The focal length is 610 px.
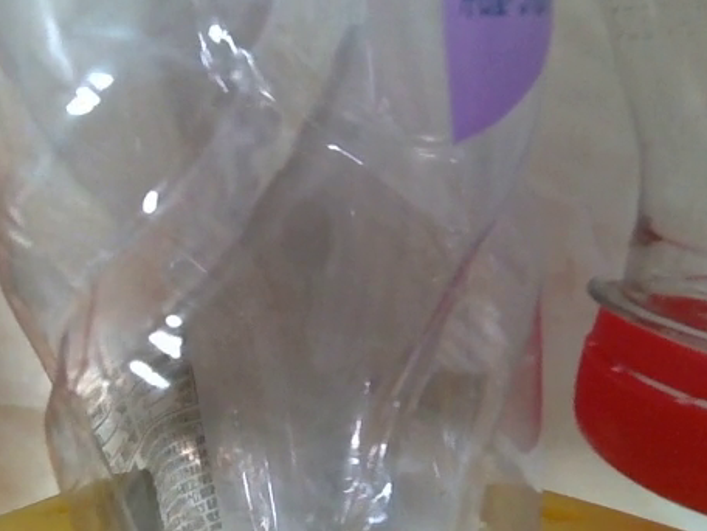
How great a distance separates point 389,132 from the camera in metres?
0.09

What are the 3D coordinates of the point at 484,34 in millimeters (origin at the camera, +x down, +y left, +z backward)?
(-33, -19, -90)

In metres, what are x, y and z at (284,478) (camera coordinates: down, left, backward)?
(0.037, 0.012, -0.106)

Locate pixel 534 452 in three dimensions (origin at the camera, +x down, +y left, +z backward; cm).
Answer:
(3.3, -3.1, -10.7)

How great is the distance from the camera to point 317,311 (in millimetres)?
98

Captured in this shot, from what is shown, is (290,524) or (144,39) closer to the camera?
(144,39)

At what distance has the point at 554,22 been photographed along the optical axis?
90mm

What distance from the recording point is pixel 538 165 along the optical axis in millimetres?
95

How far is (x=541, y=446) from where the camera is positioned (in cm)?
10.7

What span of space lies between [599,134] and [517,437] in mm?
52

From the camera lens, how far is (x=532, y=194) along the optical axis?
96mm

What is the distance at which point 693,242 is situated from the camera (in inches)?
3.93

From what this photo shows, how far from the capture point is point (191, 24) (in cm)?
8.8

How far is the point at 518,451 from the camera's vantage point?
0.352 feet

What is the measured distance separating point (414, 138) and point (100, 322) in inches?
2.27

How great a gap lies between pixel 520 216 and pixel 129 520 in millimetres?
71

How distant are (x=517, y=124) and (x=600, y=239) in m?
0.02

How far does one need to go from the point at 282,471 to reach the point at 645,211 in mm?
73
